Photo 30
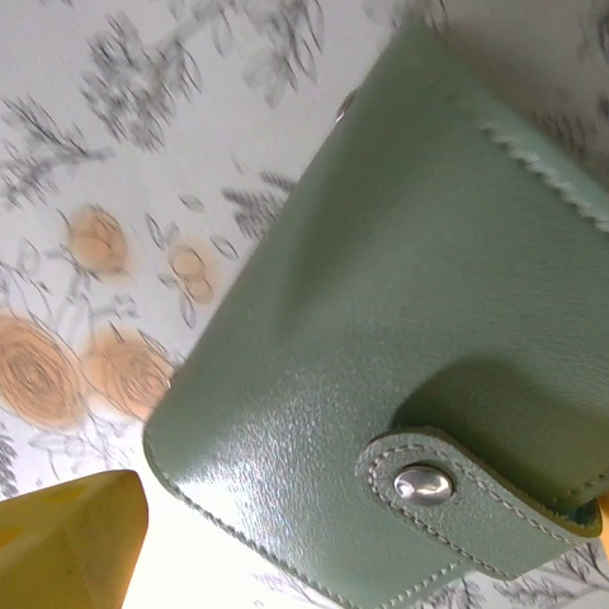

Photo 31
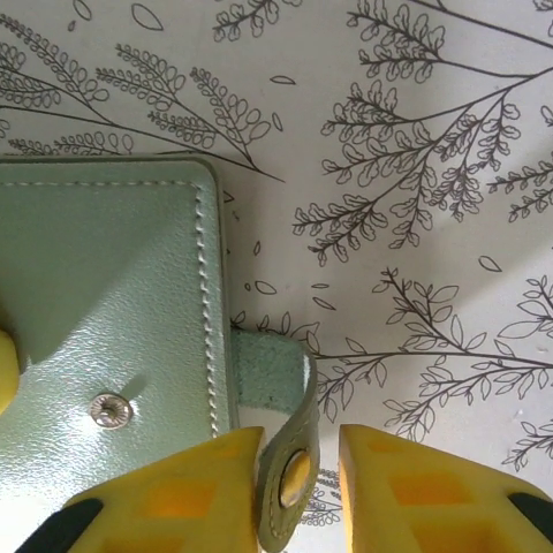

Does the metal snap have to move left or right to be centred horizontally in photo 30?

Left.

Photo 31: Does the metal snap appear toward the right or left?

Left.

